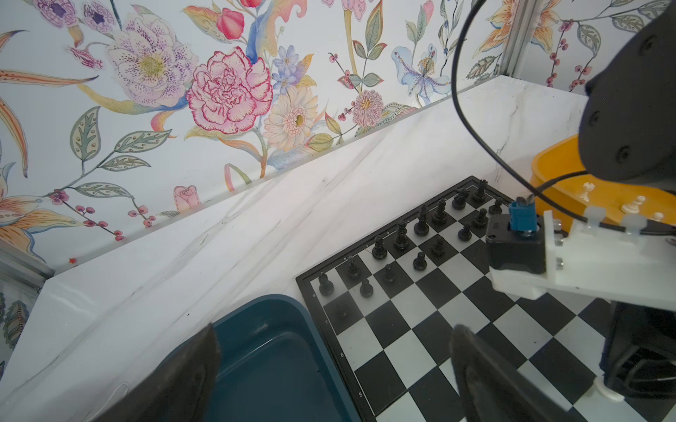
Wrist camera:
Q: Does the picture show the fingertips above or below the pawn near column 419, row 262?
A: Below.
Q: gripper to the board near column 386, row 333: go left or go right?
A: Right.
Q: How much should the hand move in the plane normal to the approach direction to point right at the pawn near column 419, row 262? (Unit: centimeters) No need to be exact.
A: Right: 11 centimeters, down: 10 centimeters.
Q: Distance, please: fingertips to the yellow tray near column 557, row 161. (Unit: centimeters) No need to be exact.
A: 44 centimeters.
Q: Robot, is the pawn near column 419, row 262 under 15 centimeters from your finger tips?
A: No.
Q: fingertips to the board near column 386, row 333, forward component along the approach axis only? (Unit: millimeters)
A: 105 millimeters.
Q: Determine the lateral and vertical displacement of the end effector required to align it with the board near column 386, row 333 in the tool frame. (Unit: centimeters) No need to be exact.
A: Right: 6 centimeters, down: 14 centimeters.
